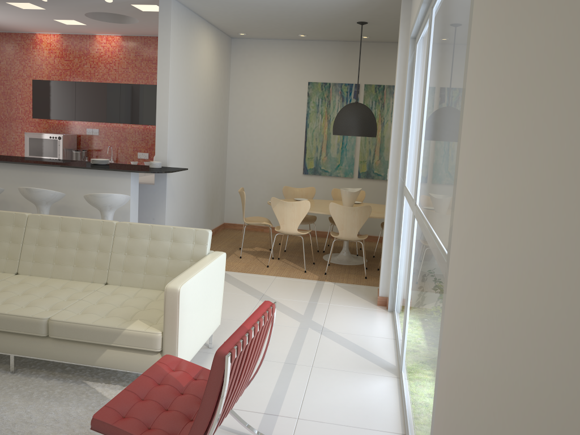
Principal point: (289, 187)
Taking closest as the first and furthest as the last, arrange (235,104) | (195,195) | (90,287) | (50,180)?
1. (90,287)
2. (50,180)
3. (195,195)
4. (235,104)

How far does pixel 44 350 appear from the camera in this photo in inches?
128

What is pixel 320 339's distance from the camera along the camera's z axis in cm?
421

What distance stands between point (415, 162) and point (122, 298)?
241 cm

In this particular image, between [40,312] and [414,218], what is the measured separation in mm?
2604

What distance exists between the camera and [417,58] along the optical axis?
4.41 meters

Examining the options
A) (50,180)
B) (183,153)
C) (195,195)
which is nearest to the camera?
(50,180)

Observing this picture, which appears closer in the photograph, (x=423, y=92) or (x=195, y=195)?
(x=423, y=92)

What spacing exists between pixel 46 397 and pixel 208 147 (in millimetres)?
4825

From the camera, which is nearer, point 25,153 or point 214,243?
point 214,243

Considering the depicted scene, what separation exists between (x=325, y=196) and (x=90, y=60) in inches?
185

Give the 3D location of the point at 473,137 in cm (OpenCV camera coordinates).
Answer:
(48, -13, 130)

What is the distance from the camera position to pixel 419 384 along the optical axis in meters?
2.55

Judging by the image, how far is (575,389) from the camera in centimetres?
58

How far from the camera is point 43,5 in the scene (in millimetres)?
6685

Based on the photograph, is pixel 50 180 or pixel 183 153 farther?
pixel 183 153

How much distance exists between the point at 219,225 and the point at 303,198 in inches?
66.4

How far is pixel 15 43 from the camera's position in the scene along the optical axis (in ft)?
29.3

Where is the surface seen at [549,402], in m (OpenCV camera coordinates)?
(0.34, 0.28, 0.66)

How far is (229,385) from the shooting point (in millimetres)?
2188

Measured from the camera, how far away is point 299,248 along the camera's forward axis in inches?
293

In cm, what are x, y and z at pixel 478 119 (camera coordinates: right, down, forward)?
(47, -17, 126)

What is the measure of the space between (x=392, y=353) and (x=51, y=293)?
2665 millimetres
